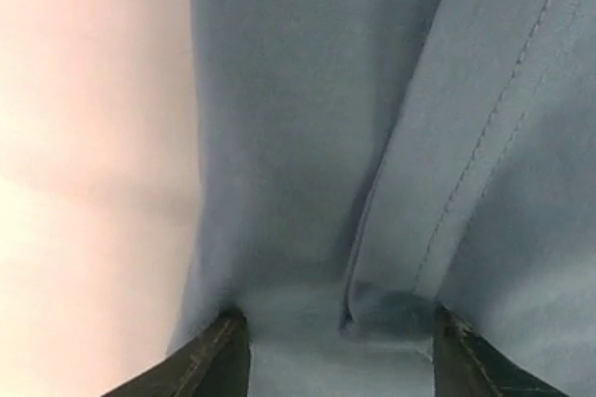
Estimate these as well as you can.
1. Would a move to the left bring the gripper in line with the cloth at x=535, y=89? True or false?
False
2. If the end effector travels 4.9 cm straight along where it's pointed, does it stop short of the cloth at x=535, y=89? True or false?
False
